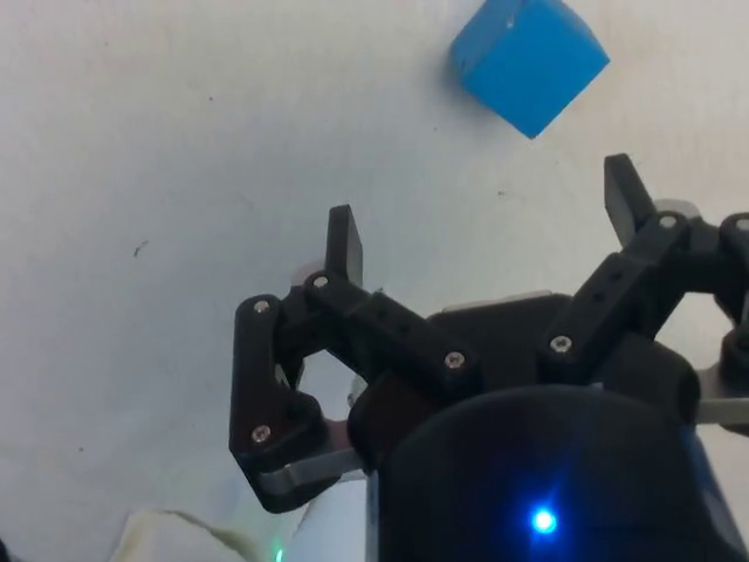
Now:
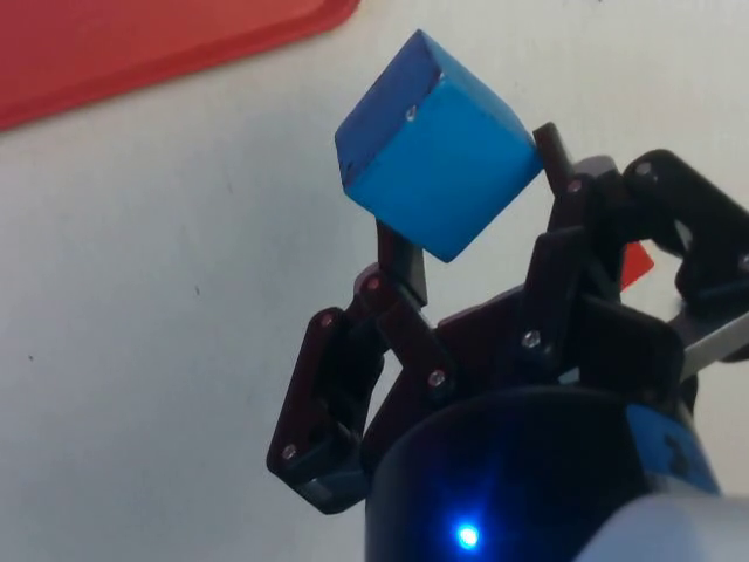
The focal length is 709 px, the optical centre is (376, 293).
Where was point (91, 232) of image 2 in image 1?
out of view
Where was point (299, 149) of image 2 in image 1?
out of view
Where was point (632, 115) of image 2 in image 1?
out of view
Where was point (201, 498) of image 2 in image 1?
[141, 125]
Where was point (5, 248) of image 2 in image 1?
out of view
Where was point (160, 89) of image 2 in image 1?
out of view
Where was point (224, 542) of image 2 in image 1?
[174, 193]
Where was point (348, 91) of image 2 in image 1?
out of view
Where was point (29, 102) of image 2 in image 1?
out of view
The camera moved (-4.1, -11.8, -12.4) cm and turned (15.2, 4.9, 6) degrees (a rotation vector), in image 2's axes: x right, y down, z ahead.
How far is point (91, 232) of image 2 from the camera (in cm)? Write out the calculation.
Match in image 1: out of view, so can't triangulate
Depth by eye ≈ 42.2 cm
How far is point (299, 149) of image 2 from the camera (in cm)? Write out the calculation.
Match in image 1: out of view, so can't triangulate
Depth by eye ≈ 41.6 cm
